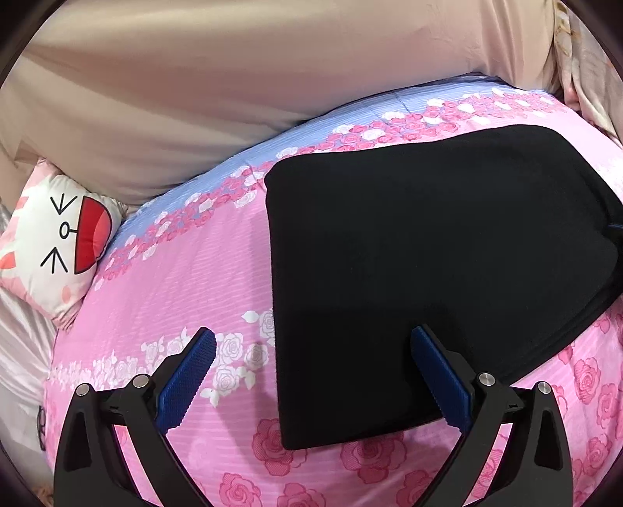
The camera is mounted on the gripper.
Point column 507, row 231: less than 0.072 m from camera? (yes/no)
No
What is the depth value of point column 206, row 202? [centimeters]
35.9 cm
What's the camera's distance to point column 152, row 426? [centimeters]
4.3 cm
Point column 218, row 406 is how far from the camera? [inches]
5.5 in
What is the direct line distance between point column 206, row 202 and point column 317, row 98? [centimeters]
26.3 cm
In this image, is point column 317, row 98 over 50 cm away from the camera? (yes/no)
No
